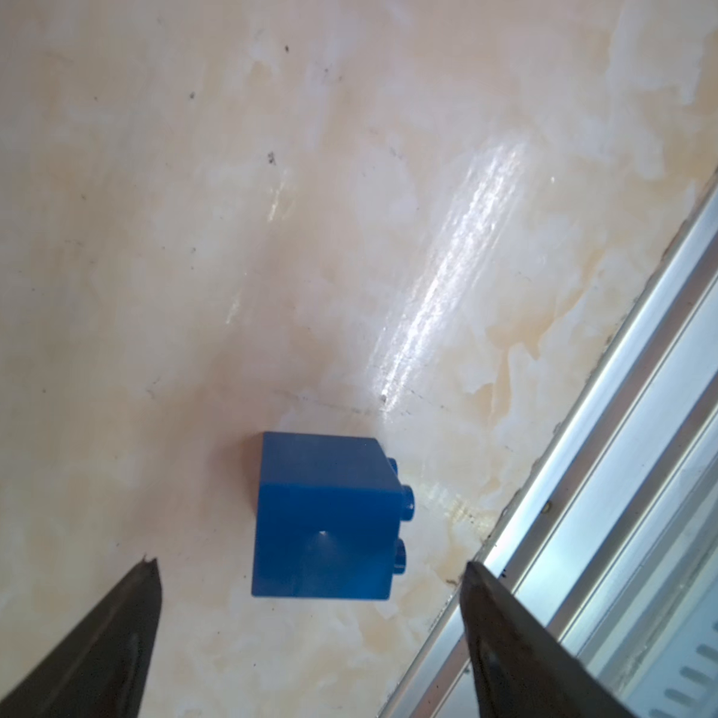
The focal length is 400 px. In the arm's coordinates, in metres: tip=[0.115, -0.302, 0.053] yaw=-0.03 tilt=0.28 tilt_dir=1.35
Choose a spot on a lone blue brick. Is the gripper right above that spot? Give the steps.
Lone blue brick: pixel (322, 516)
Where the gripper would land: (304, 547)
Error right in the image ≈ 0.005 m
Error up in the image ≈ 0.008 m
Image right, in the arm's axes = (cos(yaw), sin(yaw)) = (cos(-0.03), sin(-0.03)) = (1.000, -0.030)
Image up, in the arm's axes = (-sin(yaw), cos(yaw)) = (0.030, 1.000)
Move = error right · image right + error up · image up = 0.005 · (1.000, -0.030) + 0.008 · (0.030, 1.000) = (0.005, 0.008) m
Target = tip + move = (0.115, -0.302) + (0.005, 0.008) = (0.120, -0.294) m
Distance to move = √(0.005² + 0.008²) = 0.009 m
Lined up (within 0.02 m)? 0.009 < 0.02, so yes
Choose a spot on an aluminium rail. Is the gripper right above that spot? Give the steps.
Aluminium rail: pixel (676, 435)
Where the gripper would land: (304, 547)
Error right in the image ≈ 0.136 m
Error up in the image ≈ 0.012 m
Image right, in the arm's axes = (cos(yaw), sin(yaw)) = (cos(-0.03), sin(-0.03)) = (1.000, -0.030)
Image up, in the arm's axes = (-sin(yaw), cos(yaw)) = (0.030, 1.000)
Move = error right · image right + error up · image up = 0.136 · (1.000, -0.030) + 0.012 · (0.030, 1.000) = (0.136, 0.008) m
Target = tip + move = (0.115, -0.302) + (0.136, 0.008) = (0.251, -0.294) m
Distance to move = √(0.136² + 0.008²) = 0.136 m
Lined up (within 0.02 m)? 0.136 ≥ 0.02, so no
